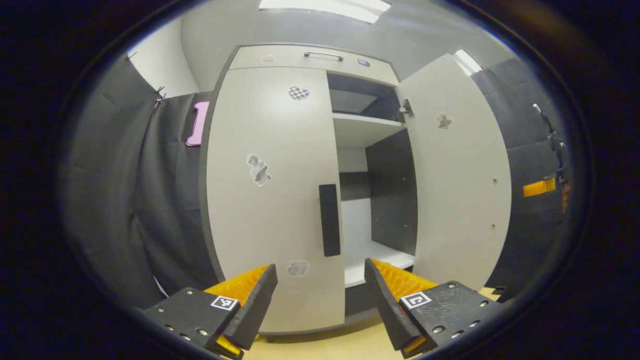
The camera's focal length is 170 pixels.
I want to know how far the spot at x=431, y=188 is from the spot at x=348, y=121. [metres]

0.283 metres

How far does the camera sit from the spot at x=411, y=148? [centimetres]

42.3 centimetres

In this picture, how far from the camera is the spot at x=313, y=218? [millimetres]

306 millimetres

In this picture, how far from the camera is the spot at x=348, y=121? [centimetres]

38.4 centimetres

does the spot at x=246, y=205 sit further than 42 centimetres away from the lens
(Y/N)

N

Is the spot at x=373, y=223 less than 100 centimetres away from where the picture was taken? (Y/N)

Y

